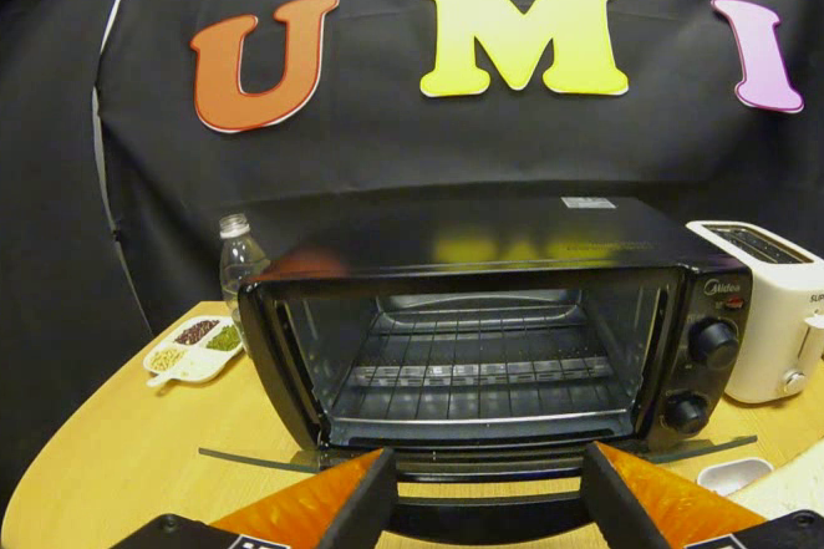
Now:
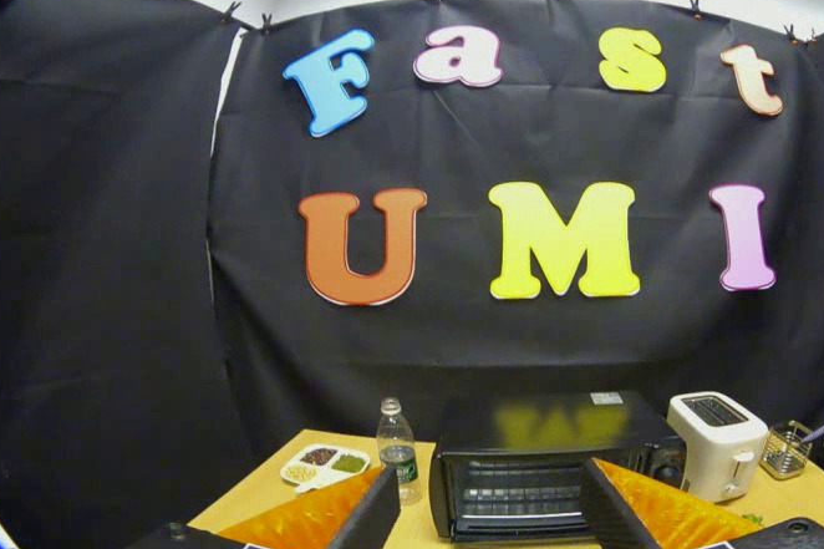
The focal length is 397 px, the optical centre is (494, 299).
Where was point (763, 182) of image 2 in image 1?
[776, 8]
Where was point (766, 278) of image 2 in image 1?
[792, 101]
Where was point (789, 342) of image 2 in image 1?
[817, 196]
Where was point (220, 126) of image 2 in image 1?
[122, 2]
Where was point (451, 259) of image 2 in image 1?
[366, 61]
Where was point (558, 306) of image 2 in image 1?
[515, 107]
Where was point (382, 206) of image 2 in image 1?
[284, 17]
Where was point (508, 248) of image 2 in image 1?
[444, 38]
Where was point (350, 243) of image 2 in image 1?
[244, 63]
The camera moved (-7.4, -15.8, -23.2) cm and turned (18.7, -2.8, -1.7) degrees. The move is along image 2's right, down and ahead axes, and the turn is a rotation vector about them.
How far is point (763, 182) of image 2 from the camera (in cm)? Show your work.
Match in image 1: (776, 8)
Lens distortion: too large to triangulate
Estimated depth ≈ 80.2 cm
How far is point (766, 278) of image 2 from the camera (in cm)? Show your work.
Match in image 1: (792, 101)
Lens distortion: too large to triangulate
Estimated depth ≈ 82.9 cm
